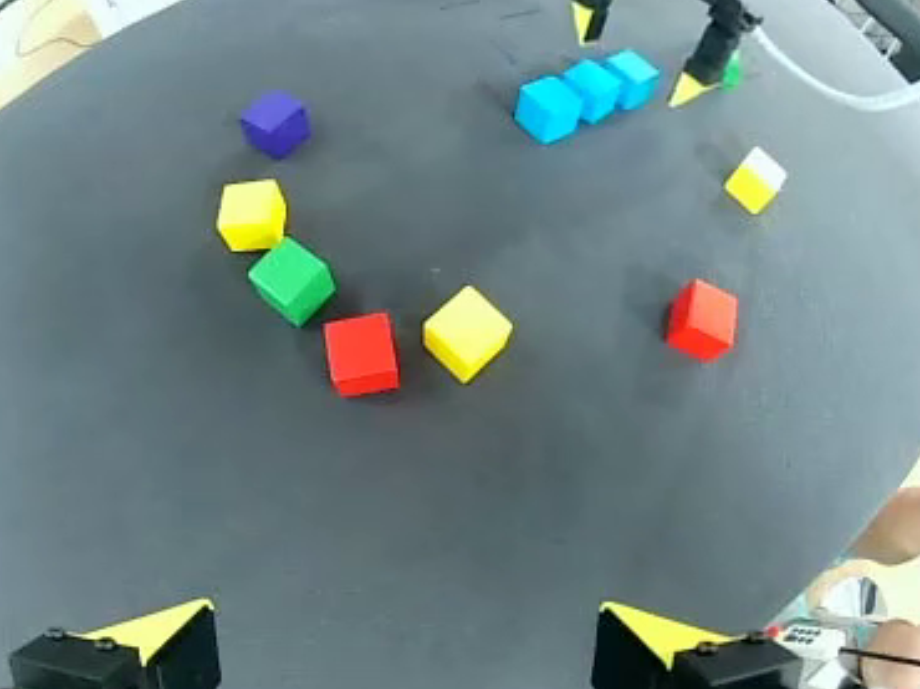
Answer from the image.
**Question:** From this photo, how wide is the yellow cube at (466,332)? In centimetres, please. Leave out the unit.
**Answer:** 3.6

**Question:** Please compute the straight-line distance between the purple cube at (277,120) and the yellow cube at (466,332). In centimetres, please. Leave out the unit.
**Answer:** 18.1

